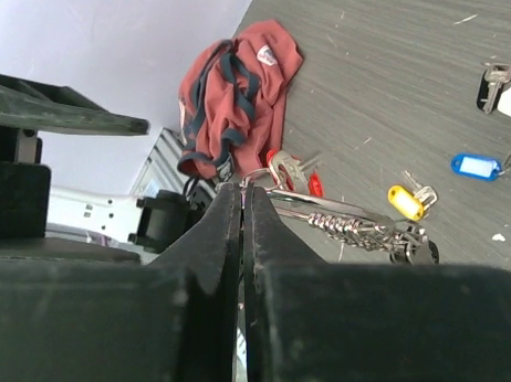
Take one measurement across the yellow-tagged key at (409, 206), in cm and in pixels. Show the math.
Actual size: about 4.7 cm
Endpoints: (390, 188), (420, 217)
Size in the image = sqrt((420 - 390)^2 + (217 - 188)^2) = 42 px
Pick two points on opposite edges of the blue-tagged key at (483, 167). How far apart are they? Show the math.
Actual size: about 4.7 cm
Endpoints: (451, 160), (501, 171)
Size in the image = sqrt((501 - 451)^2 + (171 - 160)^2) = 51 px
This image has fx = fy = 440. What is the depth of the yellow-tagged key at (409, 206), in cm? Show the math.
Distance from the camera = focal length * actual size / size in the image = 440 * 4.7 / 42 = 49.2 cm
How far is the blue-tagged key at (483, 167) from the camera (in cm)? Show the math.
Distance from the camera = focal length * actual size / size in the image = 440 * 4.7 / 51 = 40.5 cm
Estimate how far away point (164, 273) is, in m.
0.038
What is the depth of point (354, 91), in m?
0.569
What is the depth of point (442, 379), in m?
0.030
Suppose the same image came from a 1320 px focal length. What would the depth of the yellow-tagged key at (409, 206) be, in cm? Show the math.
Distance from the camera = focal length * actual size / size in the image = 1320 * 4.7 / 42 = 147.7 cm
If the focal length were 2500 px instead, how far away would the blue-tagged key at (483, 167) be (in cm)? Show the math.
Distance from the camera = focal length * actual size / size in the image = 2500 * 4.7 / 51 = 230.4 cm
